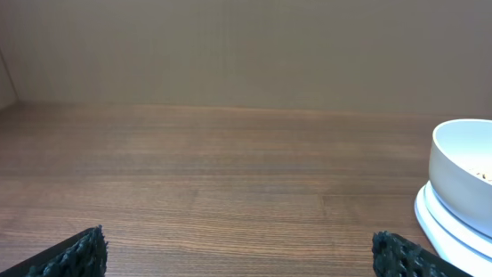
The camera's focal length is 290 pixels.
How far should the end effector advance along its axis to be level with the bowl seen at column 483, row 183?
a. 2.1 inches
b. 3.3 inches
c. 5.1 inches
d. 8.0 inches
c.
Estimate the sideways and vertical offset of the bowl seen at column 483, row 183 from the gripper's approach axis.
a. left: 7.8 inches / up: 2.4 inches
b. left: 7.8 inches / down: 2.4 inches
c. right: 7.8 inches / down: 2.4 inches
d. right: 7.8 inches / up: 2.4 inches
c.
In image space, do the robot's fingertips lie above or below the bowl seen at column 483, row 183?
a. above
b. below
b.
